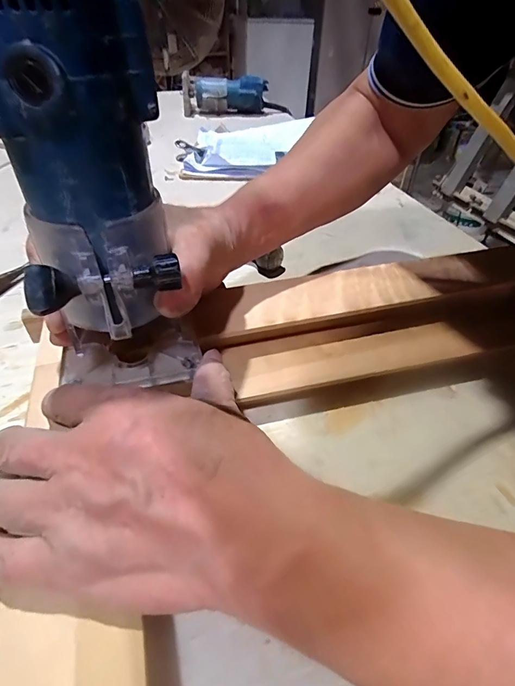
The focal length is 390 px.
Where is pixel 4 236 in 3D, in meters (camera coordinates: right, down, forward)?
(-0.330, -0.139, 0.510)

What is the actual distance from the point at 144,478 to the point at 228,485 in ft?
0.11

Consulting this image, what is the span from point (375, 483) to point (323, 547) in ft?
0.43

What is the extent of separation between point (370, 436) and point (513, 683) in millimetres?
175

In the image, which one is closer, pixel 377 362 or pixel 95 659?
pixel 95 659

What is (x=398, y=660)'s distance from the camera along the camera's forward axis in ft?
0.41

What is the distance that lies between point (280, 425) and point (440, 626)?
0.571 feet

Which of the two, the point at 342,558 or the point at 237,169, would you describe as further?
the point at 237,169

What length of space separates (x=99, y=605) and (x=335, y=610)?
0.10 metres

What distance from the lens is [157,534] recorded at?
156mm

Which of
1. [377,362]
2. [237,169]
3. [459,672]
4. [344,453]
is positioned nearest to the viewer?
[459,672]

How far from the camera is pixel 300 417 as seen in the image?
29.6cm

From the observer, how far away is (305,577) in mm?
137

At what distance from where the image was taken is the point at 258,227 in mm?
315

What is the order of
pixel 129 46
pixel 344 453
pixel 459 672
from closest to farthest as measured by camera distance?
pixel 459 672 < pixel 129 46 < pixel 344 453

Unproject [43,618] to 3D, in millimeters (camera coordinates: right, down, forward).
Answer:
(-88, 113, 160)

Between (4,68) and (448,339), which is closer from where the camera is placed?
(4,68)

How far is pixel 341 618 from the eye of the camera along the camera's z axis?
5.20 inches

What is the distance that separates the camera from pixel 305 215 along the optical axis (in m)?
0.35

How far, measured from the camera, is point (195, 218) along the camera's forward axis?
26.3 cm

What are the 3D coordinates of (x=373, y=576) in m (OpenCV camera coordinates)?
(0.039, 0.079, 0.132)

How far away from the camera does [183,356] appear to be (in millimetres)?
264
